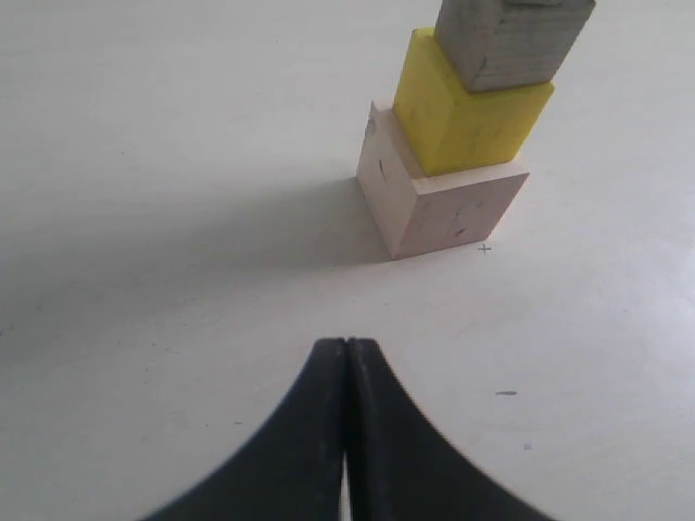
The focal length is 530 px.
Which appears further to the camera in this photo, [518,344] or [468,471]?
[518,344]

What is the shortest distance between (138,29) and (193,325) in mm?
291

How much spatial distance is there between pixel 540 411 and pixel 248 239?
0.718 feet

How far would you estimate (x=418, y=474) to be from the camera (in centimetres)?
6.8

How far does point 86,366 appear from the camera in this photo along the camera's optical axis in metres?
0.309

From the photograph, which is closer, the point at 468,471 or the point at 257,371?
the point at 468,471

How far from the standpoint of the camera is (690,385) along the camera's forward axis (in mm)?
355

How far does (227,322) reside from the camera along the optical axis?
1.100ft

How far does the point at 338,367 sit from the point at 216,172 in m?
0.323

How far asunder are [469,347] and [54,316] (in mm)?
257

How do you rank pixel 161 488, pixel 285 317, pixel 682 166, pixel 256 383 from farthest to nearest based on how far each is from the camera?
pixel 682 166 → pixel 285 317 → pixel 256 383 → pixel 161 488

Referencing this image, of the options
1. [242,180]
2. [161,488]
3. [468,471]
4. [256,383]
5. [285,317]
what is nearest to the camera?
[468,471]

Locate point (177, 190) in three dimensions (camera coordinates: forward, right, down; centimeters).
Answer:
(38.6, -12.1, -3.3)

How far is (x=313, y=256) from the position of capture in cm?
37.1

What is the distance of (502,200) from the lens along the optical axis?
1.158 ft

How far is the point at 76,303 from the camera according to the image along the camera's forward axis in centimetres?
32.9

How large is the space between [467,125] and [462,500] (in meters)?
0.252

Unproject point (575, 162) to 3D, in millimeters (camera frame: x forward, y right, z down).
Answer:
(458, 195, -63)

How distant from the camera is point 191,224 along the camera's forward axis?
372 mm

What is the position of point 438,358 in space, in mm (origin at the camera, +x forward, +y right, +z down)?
(341, 59, 78)

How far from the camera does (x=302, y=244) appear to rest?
1.231 feet

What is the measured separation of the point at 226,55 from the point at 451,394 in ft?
1.110

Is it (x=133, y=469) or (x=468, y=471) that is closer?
(x=468, y=471)
